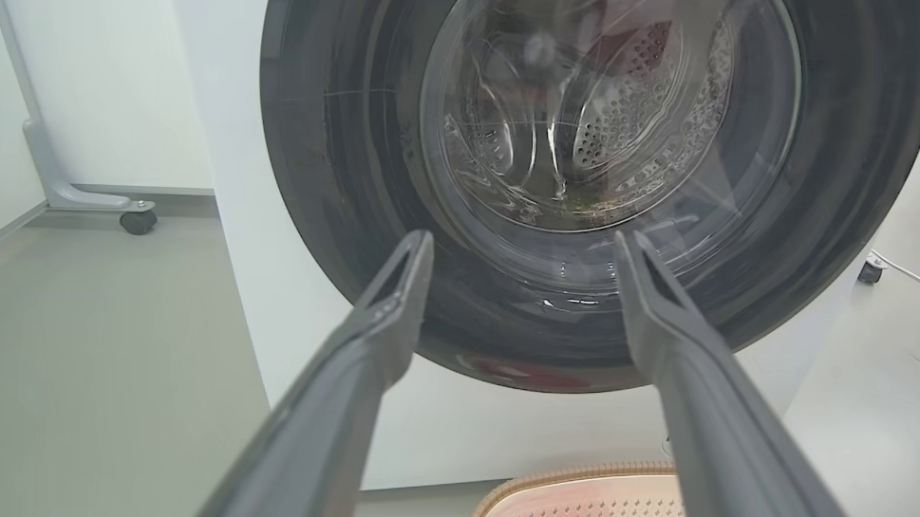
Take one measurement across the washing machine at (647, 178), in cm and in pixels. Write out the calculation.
True span ≈ 53.8 cm
Edges: (215, 178), (905, 178)
Apparent span = 905 - 215 = 690 px
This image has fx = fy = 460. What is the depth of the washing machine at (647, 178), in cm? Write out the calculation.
Distance from the camera = focal length × true span / apparent span = 460 × 53.8 / 690 = 35.9 cm
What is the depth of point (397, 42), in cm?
28.3
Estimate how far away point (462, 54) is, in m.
0.321
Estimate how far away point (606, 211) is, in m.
0.436
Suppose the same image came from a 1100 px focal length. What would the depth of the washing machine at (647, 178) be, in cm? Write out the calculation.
Distance from the camera = focal length × true span / apparent span = 1100 × 53.8 / 690 = 85.8 cm
